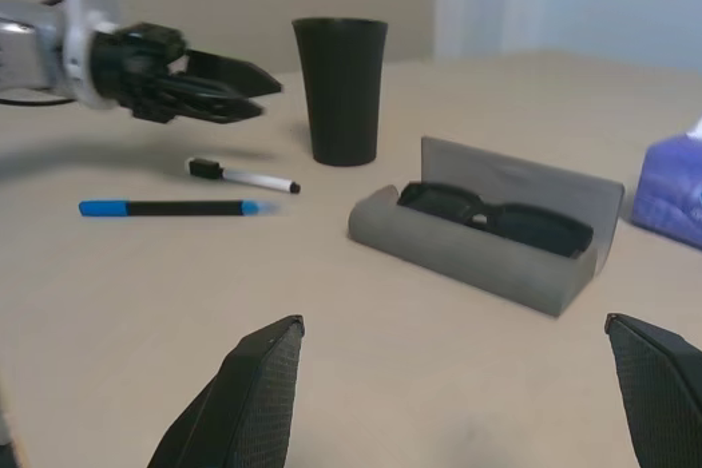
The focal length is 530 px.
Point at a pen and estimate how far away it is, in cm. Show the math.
Location: (91, 207)
Edges: (79, 208), (276, 208)
Size in pixels = 276 - 79 = 197 px
True size ≈ 14.4 cm
Depth = focal length × true size / size in pixels = 530 × 14.4 / 197 = 38.7 cm
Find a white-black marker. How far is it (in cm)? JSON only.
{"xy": [207, 169], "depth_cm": 45.7}
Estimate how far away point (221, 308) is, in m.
0.310
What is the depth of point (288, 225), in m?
0.400
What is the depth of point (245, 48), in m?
0.952
